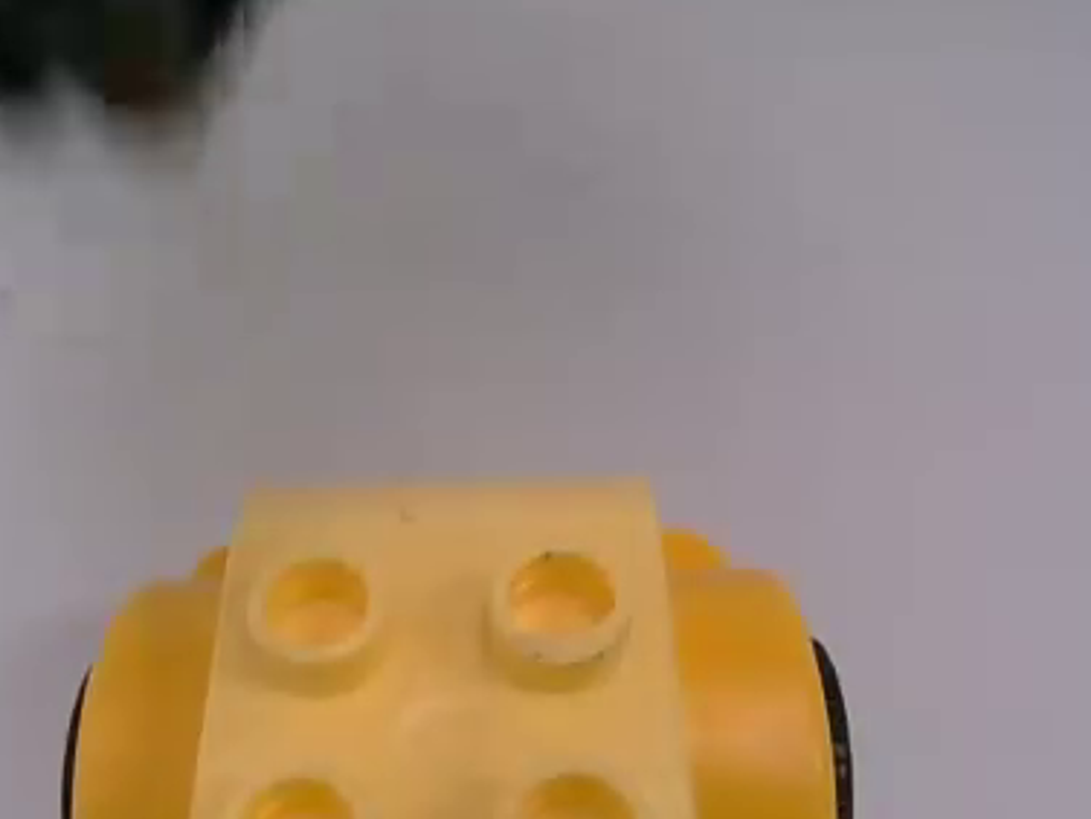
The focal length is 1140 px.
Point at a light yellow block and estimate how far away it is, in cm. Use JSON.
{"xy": [445, 800], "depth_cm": 7.0}
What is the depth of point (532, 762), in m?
0.070
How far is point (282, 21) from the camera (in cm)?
19.5
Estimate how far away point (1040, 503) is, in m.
0.132
